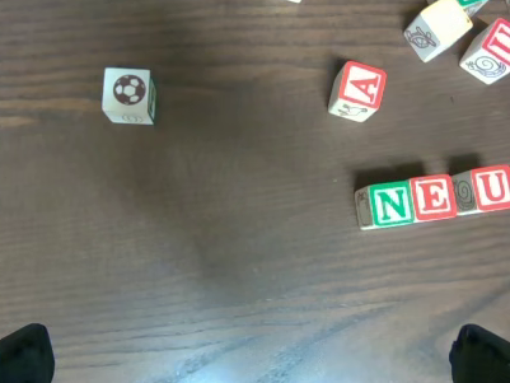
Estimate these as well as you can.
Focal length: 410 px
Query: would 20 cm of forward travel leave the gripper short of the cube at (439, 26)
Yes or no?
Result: yes
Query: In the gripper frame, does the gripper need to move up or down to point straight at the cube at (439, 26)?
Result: up
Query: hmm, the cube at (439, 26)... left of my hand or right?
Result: right
